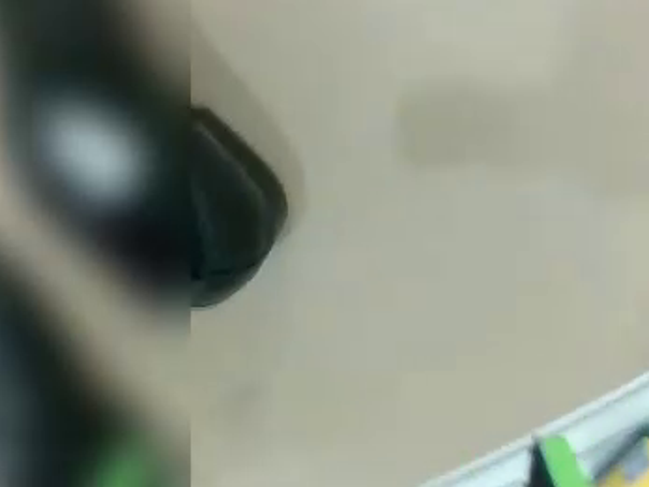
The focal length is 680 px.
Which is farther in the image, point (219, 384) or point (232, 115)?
point (219, 384)

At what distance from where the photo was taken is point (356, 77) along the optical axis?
1.039 feet

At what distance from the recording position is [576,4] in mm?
278

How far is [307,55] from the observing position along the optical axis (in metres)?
0.319

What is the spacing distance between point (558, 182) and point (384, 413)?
0.164 m

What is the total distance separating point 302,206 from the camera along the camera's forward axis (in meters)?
0.348

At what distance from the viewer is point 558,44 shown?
286mm

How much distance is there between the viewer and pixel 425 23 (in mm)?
299

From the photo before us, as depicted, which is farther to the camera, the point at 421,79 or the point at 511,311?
the point at 511,311

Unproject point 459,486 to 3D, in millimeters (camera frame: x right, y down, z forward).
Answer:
(116, 208, 552)

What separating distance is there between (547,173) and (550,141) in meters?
0.016

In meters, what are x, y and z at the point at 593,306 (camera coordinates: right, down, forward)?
(0.136, 0.031, 0.326)

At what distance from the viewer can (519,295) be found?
0.334 metres

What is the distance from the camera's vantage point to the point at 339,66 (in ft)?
1.040

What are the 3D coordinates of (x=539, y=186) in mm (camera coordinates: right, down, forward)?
(102, -28, 312)

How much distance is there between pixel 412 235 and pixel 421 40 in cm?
9.6

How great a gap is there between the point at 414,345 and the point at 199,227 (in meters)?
0.147

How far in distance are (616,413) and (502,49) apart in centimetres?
32.9

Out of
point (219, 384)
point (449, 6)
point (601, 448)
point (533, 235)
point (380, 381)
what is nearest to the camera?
point (449, 6)

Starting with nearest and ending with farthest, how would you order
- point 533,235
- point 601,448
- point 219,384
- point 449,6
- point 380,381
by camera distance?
1. point 449,6
2. point 533,235
3. point 380,381
4. point 219,384
5. point 601,448

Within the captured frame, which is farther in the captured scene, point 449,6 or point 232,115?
point 232,115

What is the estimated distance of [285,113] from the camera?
0.332 m

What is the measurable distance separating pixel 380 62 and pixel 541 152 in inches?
3.40
